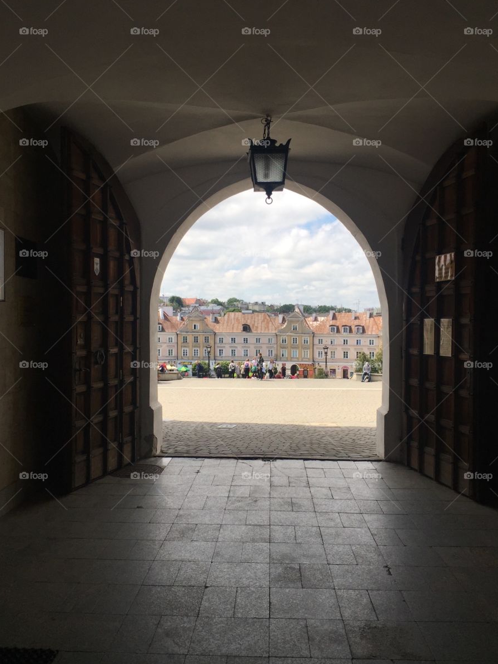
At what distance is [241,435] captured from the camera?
922 cm

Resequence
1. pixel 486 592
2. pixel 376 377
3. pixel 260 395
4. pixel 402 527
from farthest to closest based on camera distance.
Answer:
pixel 376 377 > pixel 260 395 > pixel 402 527 > pixel 486 592

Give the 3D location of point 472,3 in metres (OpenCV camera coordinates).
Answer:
(1.47, -2.17, 3.39)

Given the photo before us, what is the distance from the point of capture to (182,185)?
25.6 ft

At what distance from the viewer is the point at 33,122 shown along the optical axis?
5.91 m

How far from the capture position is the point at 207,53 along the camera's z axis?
13.5 feet

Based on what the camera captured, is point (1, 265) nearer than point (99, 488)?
Yes

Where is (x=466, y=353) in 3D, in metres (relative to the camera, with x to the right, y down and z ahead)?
(2.52, 0.25, 5.97)

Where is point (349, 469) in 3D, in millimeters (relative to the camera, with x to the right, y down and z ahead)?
(1392, 1903, 7076)

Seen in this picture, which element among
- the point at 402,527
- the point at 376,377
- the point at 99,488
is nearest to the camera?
the point at 402,527

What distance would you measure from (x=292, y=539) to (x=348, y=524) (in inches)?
27.3

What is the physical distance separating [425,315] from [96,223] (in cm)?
453

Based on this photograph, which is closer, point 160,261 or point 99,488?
point 99,488

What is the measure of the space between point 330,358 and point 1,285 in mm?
75341

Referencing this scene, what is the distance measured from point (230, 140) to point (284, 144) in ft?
2.47

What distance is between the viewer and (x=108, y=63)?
13.5 ft

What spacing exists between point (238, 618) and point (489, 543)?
2.59 metres

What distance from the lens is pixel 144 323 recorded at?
7898 mm

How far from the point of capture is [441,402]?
6.52m

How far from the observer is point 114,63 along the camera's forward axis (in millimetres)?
4165

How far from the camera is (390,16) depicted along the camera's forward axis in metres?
3.50

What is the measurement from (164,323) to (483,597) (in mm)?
74065

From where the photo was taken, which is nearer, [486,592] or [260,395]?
[486,592]
